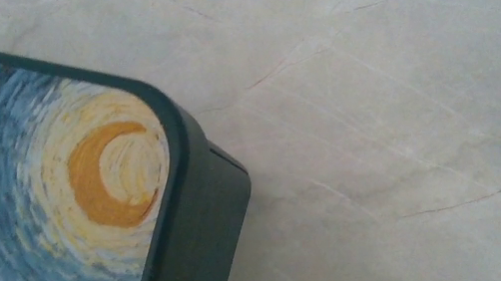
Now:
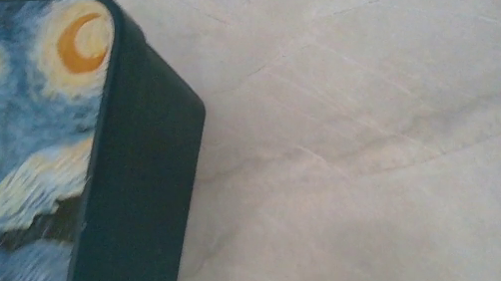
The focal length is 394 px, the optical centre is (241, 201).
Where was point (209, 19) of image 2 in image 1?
[190, 14]
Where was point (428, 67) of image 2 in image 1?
[477, 80]
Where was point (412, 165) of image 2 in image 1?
[460, 206]
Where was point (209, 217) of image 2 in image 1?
hidden
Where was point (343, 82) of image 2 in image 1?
[370, 98]
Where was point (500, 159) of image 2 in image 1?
out of view
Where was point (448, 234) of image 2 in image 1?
out of view
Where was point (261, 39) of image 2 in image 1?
[261, 41]
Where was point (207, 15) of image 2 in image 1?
[187, 8]
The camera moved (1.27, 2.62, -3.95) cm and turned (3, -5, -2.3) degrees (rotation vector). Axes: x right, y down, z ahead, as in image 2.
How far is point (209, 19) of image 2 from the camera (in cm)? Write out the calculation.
Match in image 1: (190, 14)
Lens distortion: small
With the camera's turn undone = (190, 14) rotated by (-3, 5, 2.3) degrees = (232, 39)
Shift in x = 232 - 209 = 23 px
Pixels from centre = 232 - 241 = -9 px
Depth = (focal length * move right - pixels from centre * move ahead) / shift = (394 * 1.27 - (-9) * (-3.95)) / 23 = (500.38 - 35.55) / 23 = 464.83 / 23 = 20.2 cm
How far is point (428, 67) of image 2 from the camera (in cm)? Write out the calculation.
Match in image 1: (477, 80)
Lens distortion: small
With the camera's turn undone = (477, 80) rotated by (-3, 5, 2.3) degrees = (527, 106)
Shift in x = 527 - 428 = 99 px
Pixels from centre = 527 - 241 = 286 px
Depth = (focal length * move right - pixels from centre * move ahead) / shift = (394 * 1.27 - 286 * (-3.95)) / 99 = (500.38 - (-1129.7)) / 99 = 1630.08 / 99 = 16.5 cm
